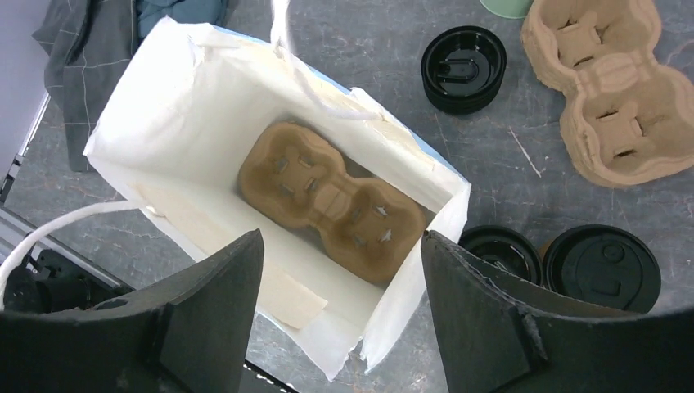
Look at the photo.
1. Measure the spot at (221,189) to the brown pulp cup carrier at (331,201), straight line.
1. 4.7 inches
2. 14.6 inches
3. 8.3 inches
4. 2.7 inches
1
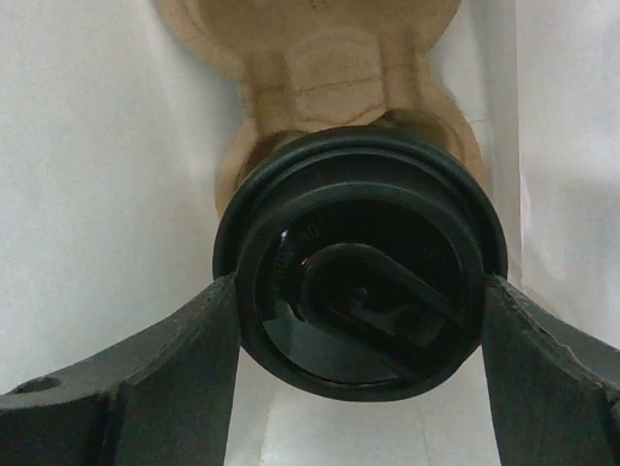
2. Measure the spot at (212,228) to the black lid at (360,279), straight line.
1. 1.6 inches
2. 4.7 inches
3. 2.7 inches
2
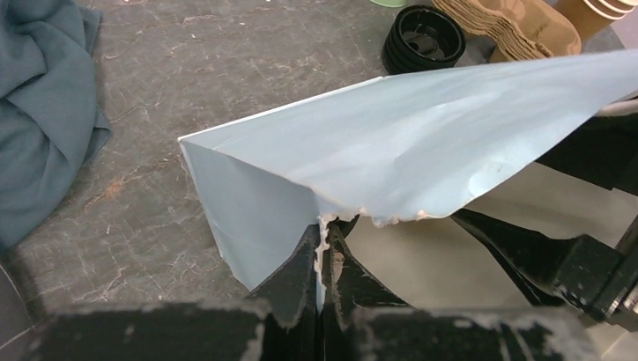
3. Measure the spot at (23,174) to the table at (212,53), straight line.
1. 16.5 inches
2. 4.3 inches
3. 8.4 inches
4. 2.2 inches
3
